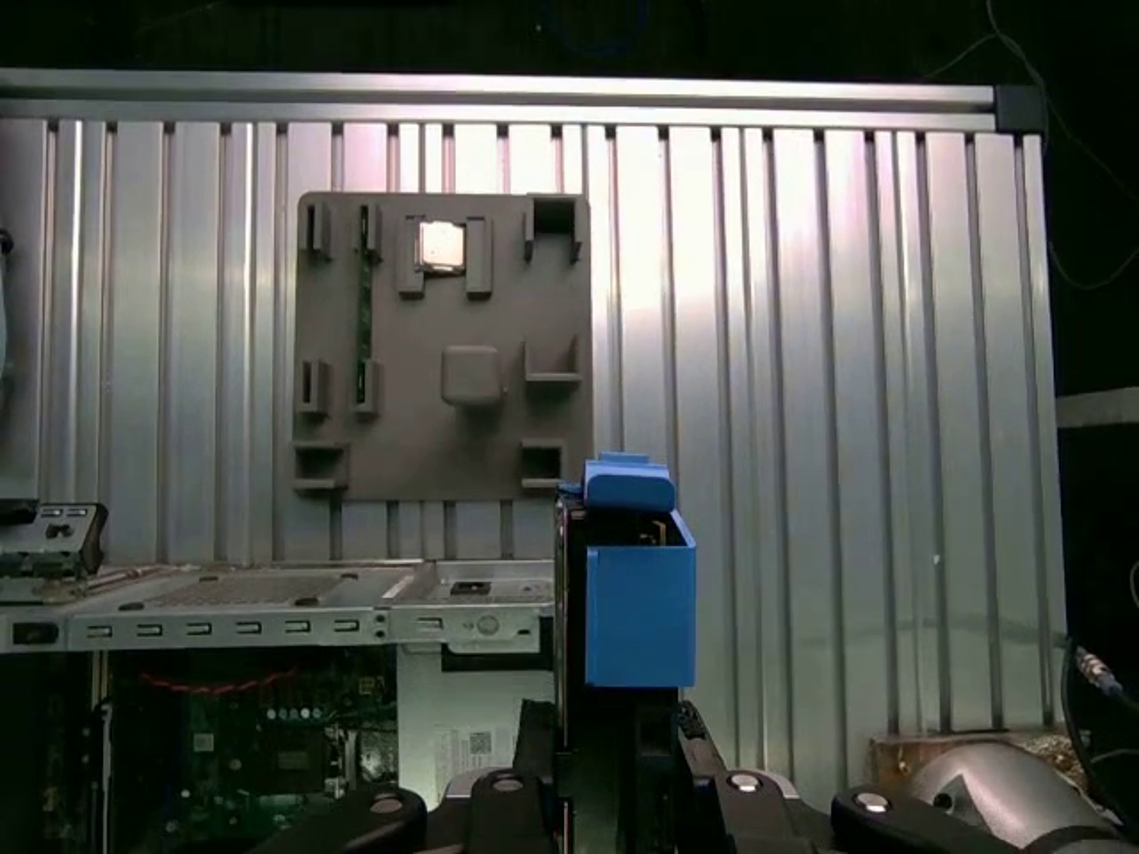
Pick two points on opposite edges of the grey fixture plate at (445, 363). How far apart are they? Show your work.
Real size ≈ 21.5 cm
Edge pixels: (441, 498), (445, 194)
Apparent size = √((445 − 441)² + (498 − 194)²) = 304 px
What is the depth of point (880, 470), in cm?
51.6
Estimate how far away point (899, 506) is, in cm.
51.5
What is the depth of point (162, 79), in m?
0.497
